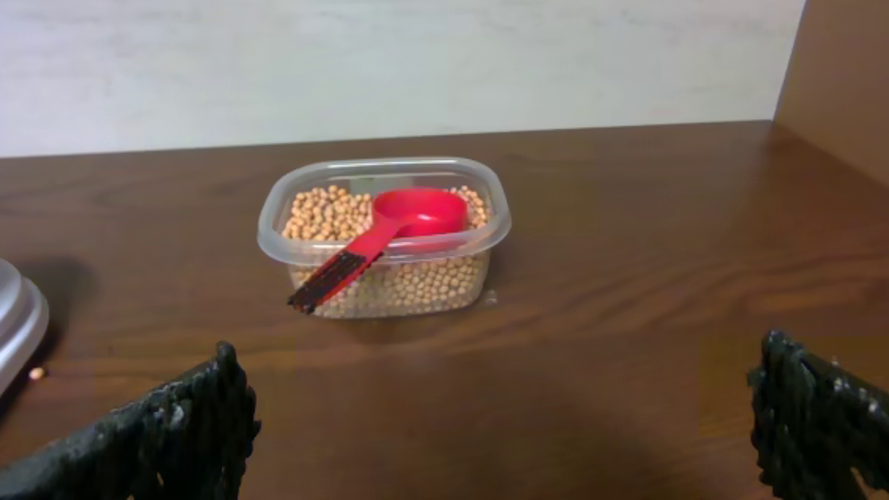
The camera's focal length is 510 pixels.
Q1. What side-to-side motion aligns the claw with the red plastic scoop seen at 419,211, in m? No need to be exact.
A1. 0.05 to the left

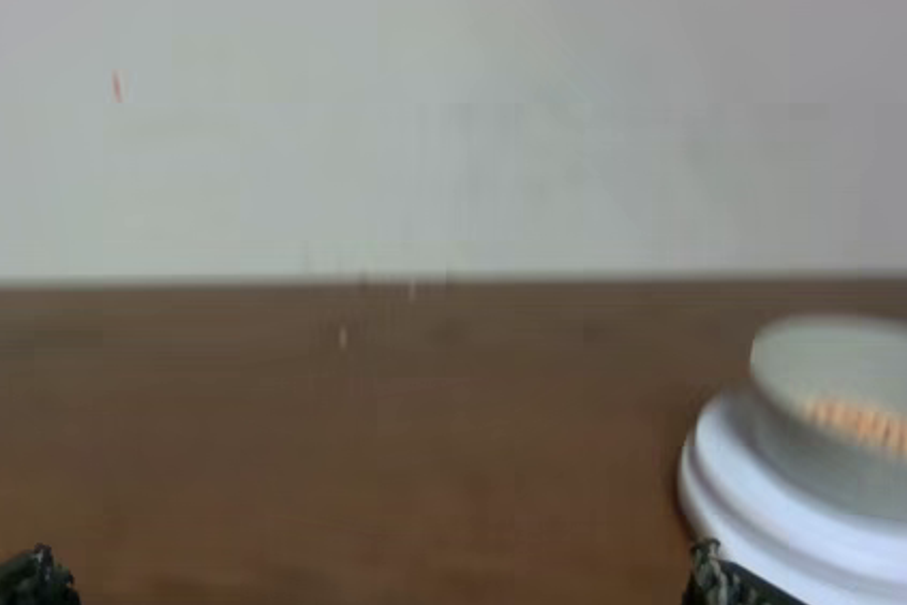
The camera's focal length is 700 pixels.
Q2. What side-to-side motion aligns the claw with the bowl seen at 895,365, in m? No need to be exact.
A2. 0.26 to the right

